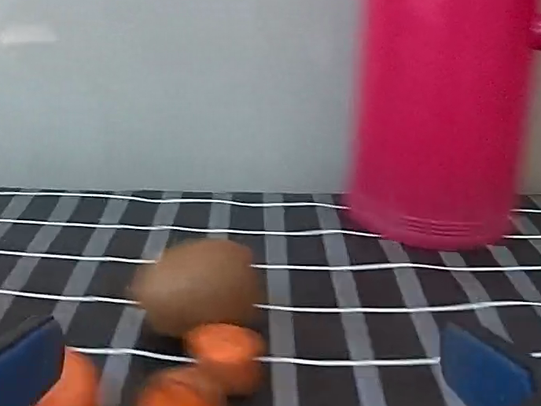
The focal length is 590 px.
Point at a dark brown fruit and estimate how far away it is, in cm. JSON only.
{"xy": [200, 282], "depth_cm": 26.6}
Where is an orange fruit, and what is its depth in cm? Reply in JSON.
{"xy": [226, 349], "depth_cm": 24.5}
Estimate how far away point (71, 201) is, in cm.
43.9
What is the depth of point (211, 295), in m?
0.27
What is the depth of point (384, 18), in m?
0.37
